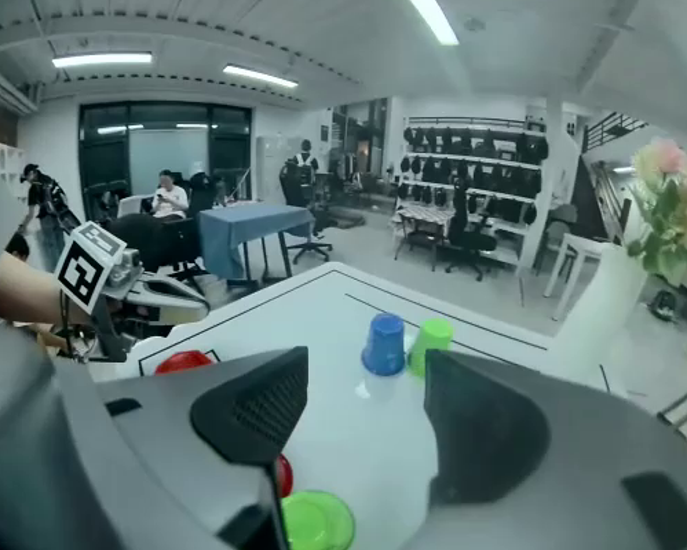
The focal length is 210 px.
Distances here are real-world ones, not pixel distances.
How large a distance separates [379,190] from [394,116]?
5.575ft

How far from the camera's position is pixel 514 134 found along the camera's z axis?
166.9 centimetres

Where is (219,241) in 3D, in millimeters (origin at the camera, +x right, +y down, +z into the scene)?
(-933, -228, 1445)

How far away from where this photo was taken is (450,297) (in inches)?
74.62

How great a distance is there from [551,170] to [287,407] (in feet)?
11.264

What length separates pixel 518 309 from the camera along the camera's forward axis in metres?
1.637

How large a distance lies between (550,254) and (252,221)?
421.6cm

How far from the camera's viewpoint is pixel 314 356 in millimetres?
338

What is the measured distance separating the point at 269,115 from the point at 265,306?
5.443 metres

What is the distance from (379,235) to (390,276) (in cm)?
157.2

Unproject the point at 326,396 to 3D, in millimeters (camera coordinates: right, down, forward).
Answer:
(-25, 169, 274)

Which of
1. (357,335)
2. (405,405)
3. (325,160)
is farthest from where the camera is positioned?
(325,160)

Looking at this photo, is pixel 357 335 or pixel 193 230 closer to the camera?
pixel 357 335

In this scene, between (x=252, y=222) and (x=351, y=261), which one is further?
(x=351, y=261)

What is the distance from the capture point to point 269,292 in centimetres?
50.2

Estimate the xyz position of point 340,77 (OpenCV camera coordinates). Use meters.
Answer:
(-0.149, -3.637, 2.882)

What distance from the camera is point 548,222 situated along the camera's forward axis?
213.2cm

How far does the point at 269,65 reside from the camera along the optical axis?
236.9 centimetres

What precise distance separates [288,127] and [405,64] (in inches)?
128.01

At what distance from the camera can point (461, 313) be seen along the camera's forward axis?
0.427 m

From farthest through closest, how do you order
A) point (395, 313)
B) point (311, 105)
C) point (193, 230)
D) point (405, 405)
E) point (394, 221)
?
point (311, 105) → point (394, 221) → point (193, 230) → point (395, 313) → point (405, 405)

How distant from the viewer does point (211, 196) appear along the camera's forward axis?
5.934 ft

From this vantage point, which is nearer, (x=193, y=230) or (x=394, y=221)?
(x=193, y=230)
